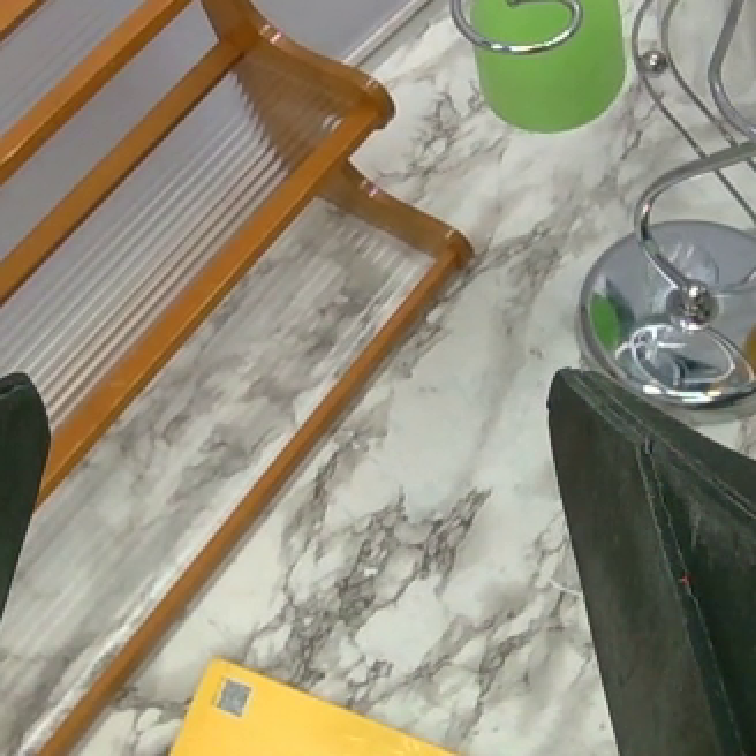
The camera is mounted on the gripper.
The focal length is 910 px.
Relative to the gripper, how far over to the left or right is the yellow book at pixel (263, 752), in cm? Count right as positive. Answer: -3.7
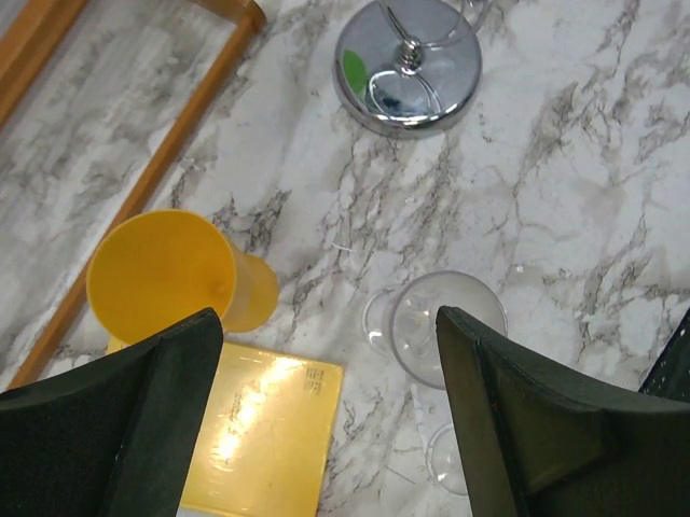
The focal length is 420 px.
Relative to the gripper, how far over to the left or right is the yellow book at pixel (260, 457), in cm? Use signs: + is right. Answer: -7.1
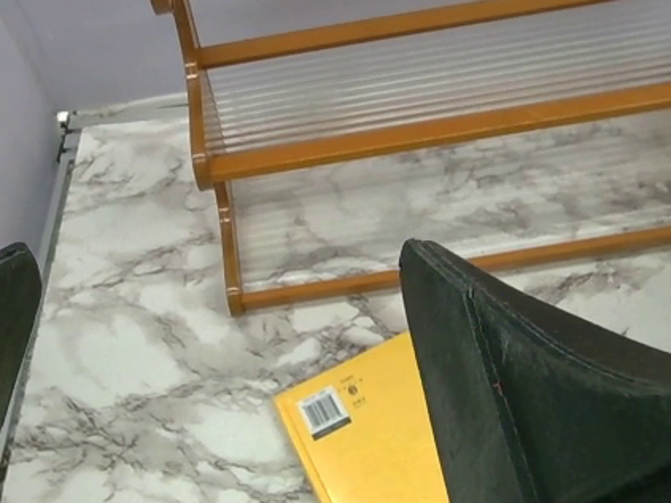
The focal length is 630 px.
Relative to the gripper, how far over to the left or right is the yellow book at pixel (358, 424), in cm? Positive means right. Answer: 9.2
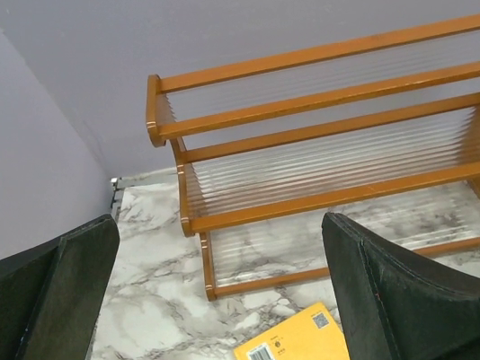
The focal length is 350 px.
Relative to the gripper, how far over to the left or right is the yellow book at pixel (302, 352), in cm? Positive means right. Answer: 9.8
